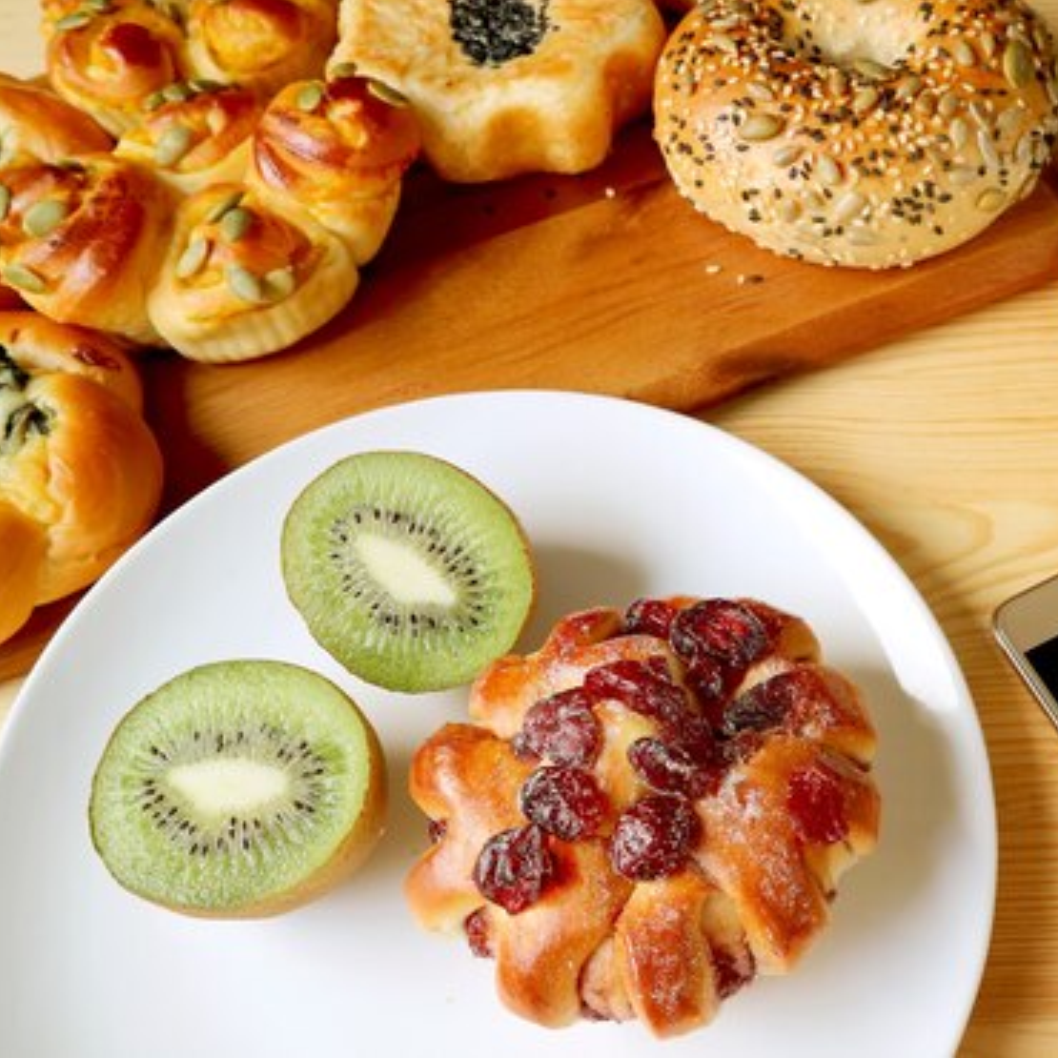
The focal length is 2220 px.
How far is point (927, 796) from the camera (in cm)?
49.2
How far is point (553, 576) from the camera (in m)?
0.533
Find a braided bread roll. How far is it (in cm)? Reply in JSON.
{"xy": [204, 235], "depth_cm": 56.3}
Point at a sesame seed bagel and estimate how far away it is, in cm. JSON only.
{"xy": [859, 101], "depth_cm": 56.8}
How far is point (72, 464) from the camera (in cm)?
52.7
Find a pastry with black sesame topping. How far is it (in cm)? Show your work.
Location: (510, 44)
Edge pixels: (341, 30), (656, 55)
Size in pixels = √((656 - 341)² + (55 - 30)²) = 316 px
Physical size ≈ 8.6 cm
Distance from the camera = focal length × physical size / size in pixels = 2220 × 8.6 / 316 = 60.4 cm
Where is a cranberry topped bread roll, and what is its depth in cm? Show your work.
Location: (647, 810)
Edge pixels: (424, 925), (853, 690)
Size in pixels = √((853 - 424)² + (925 - 690)²) = 489 px
Physical size ≈ 10.0 cm
Distance from the camera = focal length × physical size / size in pixels = 2220 × 10.0 / 489 = 45.4 cm
